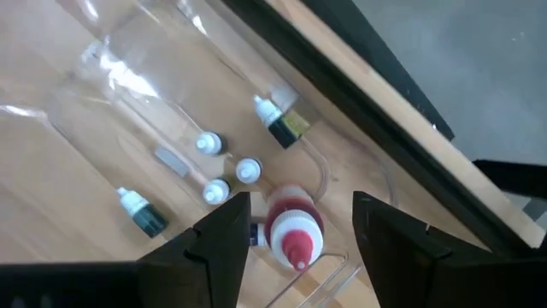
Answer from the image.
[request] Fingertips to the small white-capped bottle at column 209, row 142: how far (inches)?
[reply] Around 4.3 inches, I'd say.
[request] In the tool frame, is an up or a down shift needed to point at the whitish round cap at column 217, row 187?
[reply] It's down.
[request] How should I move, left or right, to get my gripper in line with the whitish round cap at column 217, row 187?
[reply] Confirmed: left.
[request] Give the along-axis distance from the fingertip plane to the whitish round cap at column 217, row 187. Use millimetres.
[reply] 85 millimetres along the approach axis.
